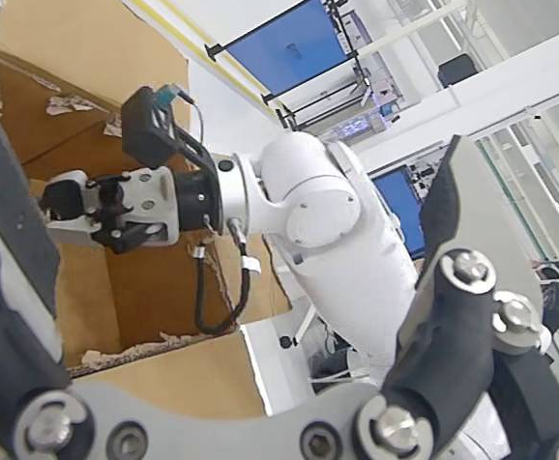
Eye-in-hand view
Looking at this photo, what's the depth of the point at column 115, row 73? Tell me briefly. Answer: Looks like 44.0 centimeters.
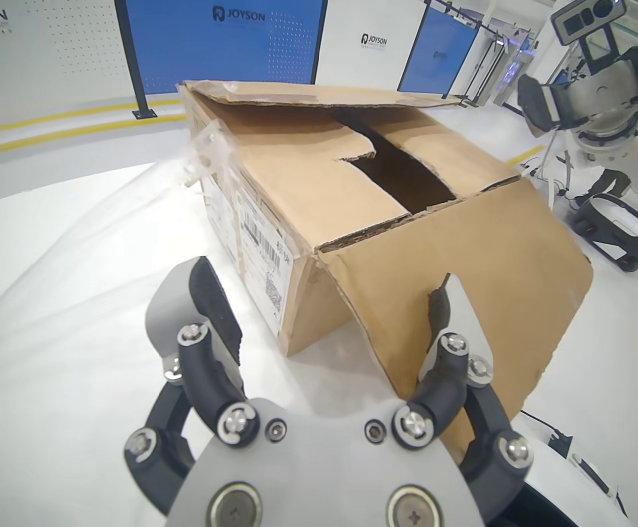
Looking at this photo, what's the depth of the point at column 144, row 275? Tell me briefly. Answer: Looks like 26.4 centimeters.
